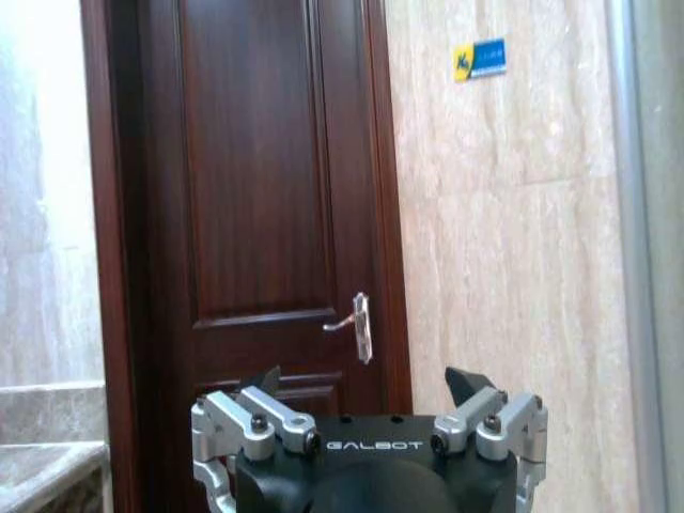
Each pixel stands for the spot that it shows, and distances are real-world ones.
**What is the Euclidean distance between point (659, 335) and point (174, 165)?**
It's about 1.256 m.

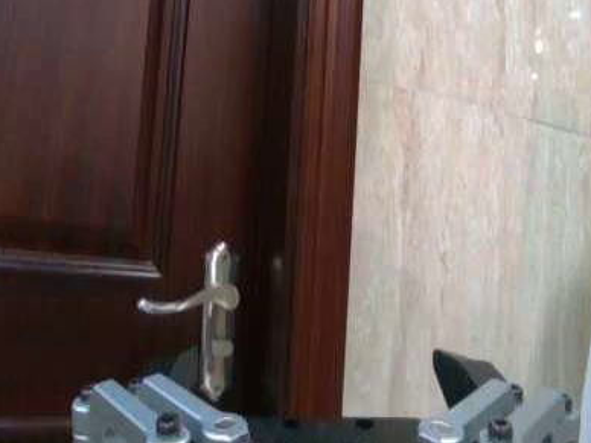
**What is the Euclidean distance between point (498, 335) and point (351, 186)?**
It's about 0.272 m.

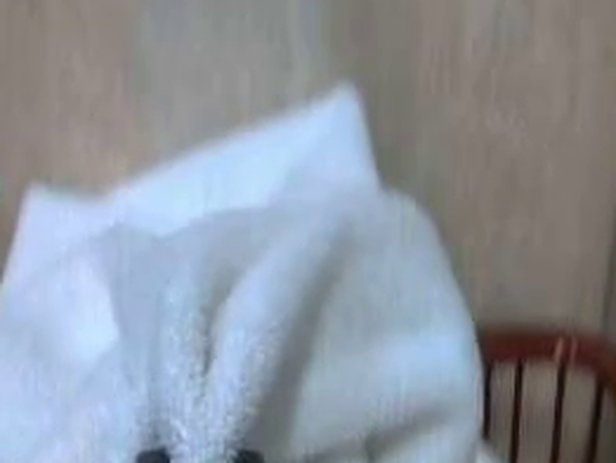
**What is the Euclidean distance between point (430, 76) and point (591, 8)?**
It's about 0.077 m.

